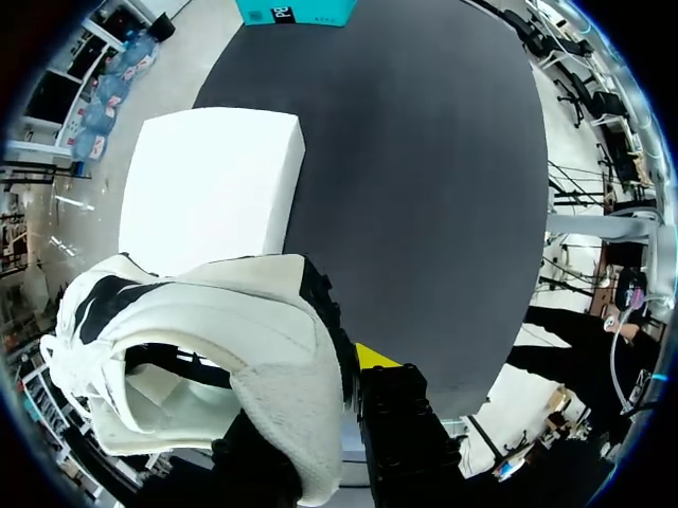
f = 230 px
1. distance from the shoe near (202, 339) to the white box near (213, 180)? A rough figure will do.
27 centimetres
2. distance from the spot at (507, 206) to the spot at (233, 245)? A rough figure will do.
58 centimetres
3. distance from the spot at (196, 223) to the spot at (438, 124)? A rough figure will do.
50 centimetres
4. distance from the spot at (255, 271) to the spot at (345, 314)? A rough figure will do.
35 centimetres
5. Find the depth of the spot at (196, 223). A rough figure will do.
27 centimetres
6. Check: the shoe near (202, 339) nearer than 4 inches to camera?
yes
